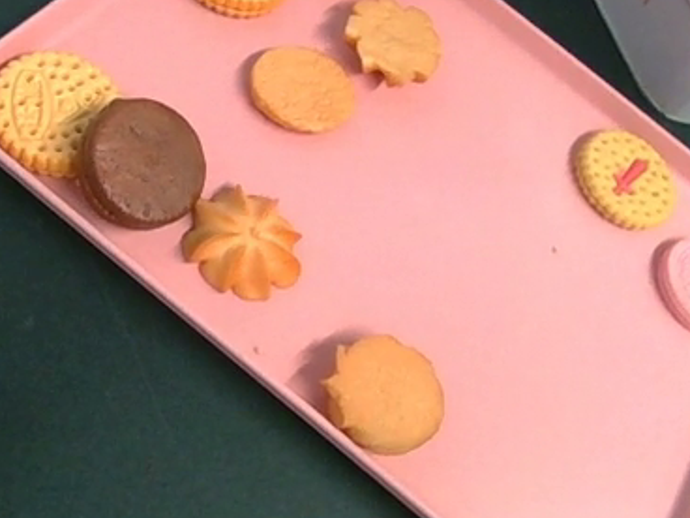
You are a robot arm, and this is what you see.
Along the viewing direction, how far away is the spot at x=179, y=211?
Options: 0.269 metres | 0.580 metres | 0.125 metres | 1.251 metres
0.269 metres
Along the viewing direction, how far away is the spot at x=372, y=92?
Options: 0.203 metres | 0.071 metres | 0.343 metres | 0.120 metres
0.343 metres
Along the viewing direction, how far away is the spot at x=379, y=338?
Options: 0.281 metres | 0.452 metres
0.281 metres
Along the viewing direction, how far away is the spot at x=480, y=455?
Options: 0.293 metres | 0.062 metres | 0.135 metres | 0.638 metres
0.293 metres
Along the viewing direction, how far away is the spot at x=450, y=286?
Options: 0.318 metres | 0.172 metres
0.318 metres
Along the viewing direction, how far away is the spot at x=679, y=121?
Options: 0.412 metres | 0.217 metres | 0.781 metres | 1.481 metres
0.412 metres
